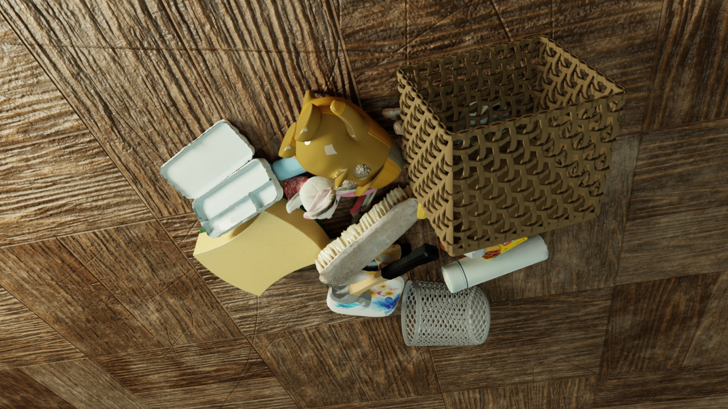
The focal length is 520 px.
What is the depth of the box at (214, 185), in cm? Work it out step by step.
Edges: (193, 140), (252, 217)
Actual span across the view ≈ 18.9 cm
Apparent span = √((252 - 193)² + (217 - 140)²) = 97 px
Distance = focal length · actual span / apparent span = 520 · 18.9 / 97 = 101.3 cm
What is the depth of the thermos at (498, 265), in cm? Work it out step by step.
Edges: (444, 281), (546, 244)
Actual span across the view ≈ 24.1 cm
Apparent span = √((546 - 444)² + (281 - 244)²) = 109 px
Distance = focal length · actual span / apparent span = 520 · 24.1 / 109 = 115.0 cm
